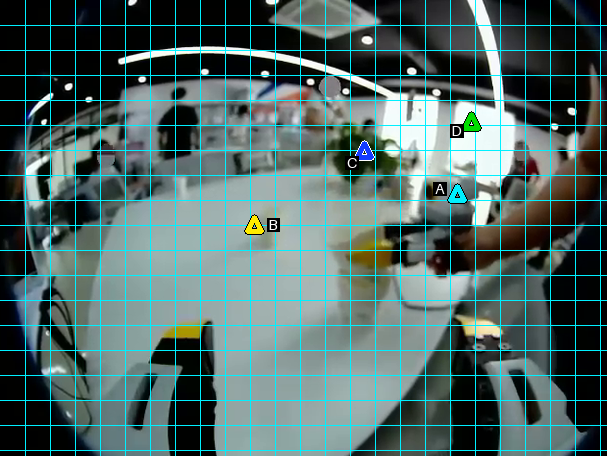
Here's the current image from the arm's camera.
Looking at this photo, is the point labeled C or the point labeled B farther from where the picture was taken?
For the point labeled C versus the point labeled B, the deeper object is the point labeled C.

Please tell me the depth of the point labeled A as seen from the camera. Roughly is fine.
From the lens, the point labeled A is about 22 cm away.

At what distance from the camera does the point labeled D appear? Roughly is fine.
The point labeled D lies at roughly 369 cm from the camera.

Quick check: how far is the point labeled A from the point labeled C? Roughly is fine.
The segment joining the point labeled A and the point labeled C has a length of 69 cm.

